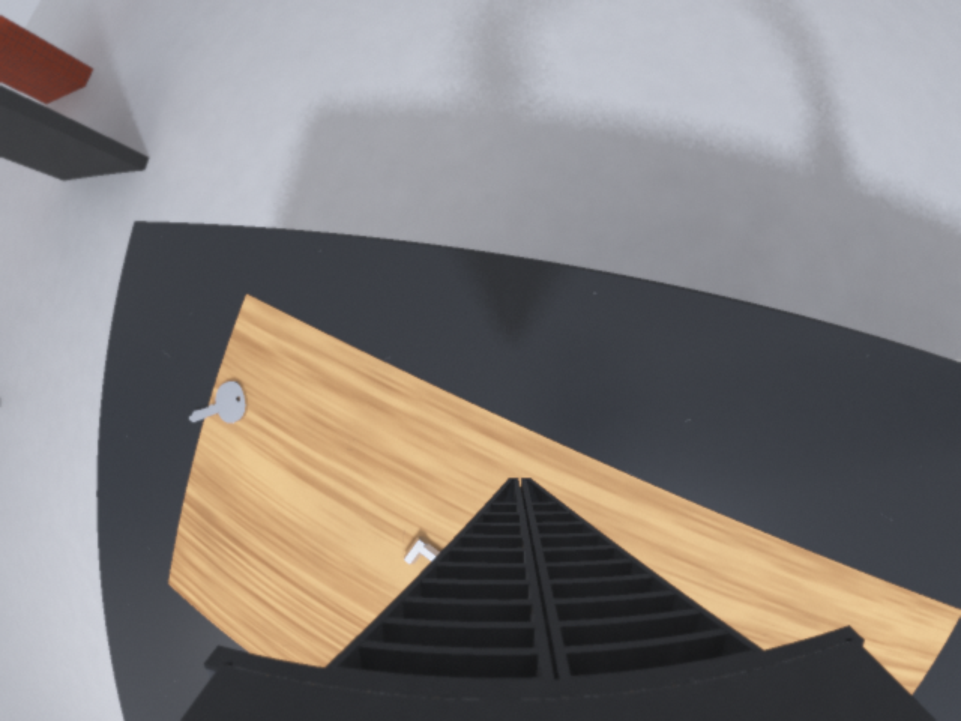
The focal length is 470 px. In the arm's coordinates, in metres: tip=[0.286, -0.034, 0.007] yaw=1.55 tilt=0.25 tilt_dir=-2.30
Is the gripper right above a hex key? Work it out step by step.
Hex key: pixel (419, 550)
Going straight down, the gripper lands at: (539, 456)
Offset right in the image ~ -0.063 m
Offset up in the image ~ -0.053 m
Image right, in the arm's axes = (cos(yaw), sin(yaw)) = (cos(1.55), sin(1.55)) = (0.021, 1.000)
Image up, in the arm's axes = (-sin(yaw), cos(yaw)) = (-1.000, 0.021)
Move = offset right * image right + offset up * image up = -0.063 * (0.021, 1.000) + (-0.053) * (-1.000, 0.021) = (0.052, -0.064) m
Target = tip + move = (0.286, -0.034) + (0.052, -0.064) = (0.338, -0.098) m
Length of the move = sqrt(0.052**2 + (-0.064)**2) = 0.082 m
Lined up (within 0.02 m)? 0.082 >= 0.02, so no
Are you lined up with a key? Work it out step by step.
Key: pixel (225, 404)
Going straight down, the gripper lands at: (539, 456)
Offset right in the image ~ -0.198 m
Offset up in the image ~ 0.021 m
Image right, in the arm's axes = (cos(yaw), sin(yaw)) = (cos(1.55), sin(1.55)) = (0.021, 1.000)
Image up, in the arm's axes = (-sin(yaw), cos(yaw)) = (-1.000, 0.021)
Move = offset right * image right + offset up * image up = -0.198 * (0.021, 1.000) + 0.021 * (-1.000, 0.021) = (-0.025, -0.198) m
Target = tip + move = (0.286, -0.034) + (-0.025, -0.198) = (0.261, -0.232) m
Length of the move = sqrt((-0.025)**2 + (-0.198)**2) = 0.200 m
Lined up (within 0.02 m)? 0.200 >= 0.02, so no
